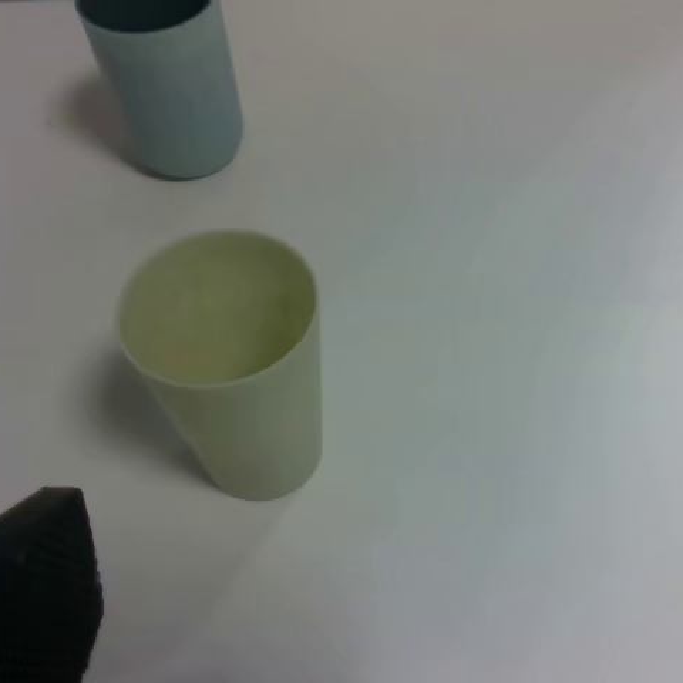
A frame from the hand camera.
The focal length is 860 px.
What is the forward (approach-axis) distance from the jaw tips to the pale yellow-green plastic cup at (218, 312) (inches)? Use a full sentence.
Only counting the approach direction, the pale yellow-green plastic cup at (218, 312) is forward of the fingertip plane by 9.7in.
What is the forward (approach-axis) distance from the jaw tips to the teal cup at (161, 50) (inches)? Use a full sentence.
Only counting the approach direction, the teal cup at (161, 50) is forward of the fingertip plane by 14.0in.
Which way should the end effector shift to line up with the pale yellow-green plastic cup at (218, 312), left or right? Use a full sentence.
For alignment with the pale yellow-green plastic cup at (218, 312), the direction of travel is left.
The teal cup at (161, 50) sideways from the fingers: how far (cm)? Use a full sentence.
Laterally, the teal cup at (161, 50) lies away from the gripper tips by 12.9cm to the left.
